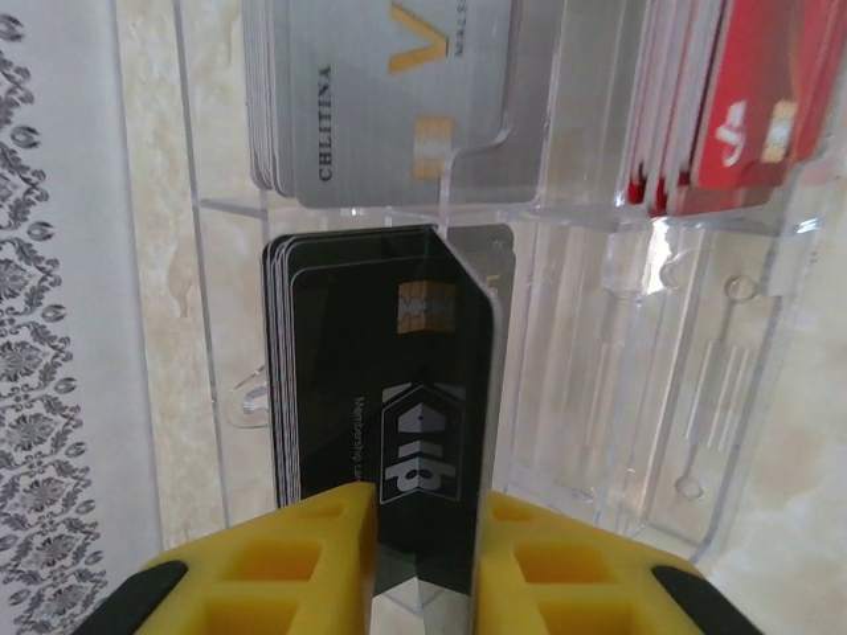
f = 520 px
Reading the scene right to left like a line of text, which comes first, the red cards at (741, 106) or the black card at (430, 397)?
the red cards

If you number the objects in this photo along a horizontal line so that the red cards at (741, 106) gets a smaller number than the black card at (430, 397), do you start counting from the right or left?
right

